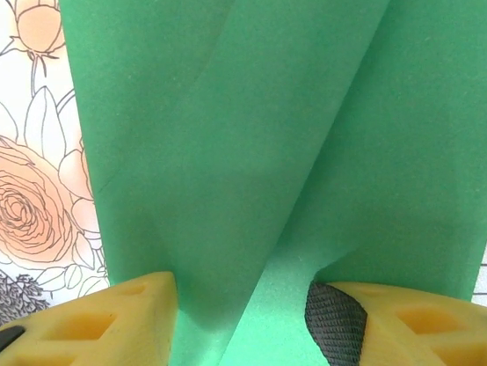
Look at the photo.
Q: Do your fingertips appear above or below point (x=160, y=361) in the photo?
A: The fingertips appear above point (x=160, y=361) in the photo.
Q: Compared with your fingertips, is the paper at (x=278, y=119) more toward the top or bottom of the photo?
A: The paper at (x=278, y=119) is closer to the top edge than the fingertips.
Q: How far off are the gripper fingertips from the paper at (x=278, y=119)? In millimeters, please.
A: It's 49 mm.
